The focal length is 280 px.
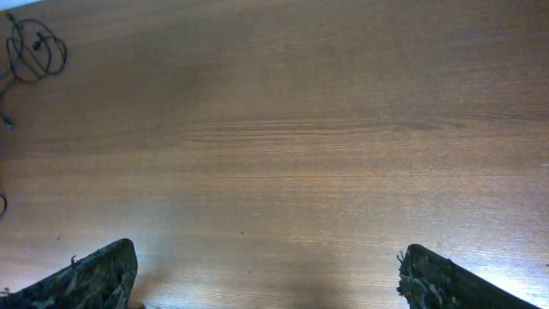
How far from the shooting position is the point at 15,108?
2.294ft

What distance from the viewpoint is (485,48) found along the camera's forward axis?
436 mm

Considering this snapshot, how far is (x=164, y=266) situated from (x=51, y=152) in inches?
15.64

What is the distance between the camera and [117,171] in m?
0.585

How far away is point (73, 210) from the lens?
600 millimetres

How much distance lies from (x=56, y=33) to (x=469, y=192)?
0.967m

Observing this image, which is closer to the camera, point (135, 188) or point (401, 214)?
point (401, 214)

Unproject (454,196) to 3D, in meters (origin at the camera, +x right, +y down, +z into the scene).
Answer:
(0.274, 0.064, 0.415)

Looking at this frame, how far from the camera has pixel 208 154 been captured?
535mm

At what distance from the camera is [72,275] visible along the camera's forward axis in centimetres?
6.7

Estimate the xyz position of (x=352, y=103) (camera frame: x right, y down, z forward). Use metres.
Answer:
(0.137, -0.086, 0.478)

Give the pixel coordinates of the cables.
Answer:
[35,47]

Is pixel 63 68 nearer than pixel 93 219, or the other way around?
pixel 93 219

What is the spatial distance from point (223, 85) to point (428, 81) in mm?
365

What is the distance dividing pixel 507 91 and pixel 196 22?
58.0cm

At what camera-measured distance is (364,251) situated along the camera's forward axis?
43.6cm

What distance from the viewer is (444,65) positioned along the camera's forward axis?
44.8cm

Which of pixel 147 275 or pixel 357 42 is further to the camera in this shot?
pixel 147 275
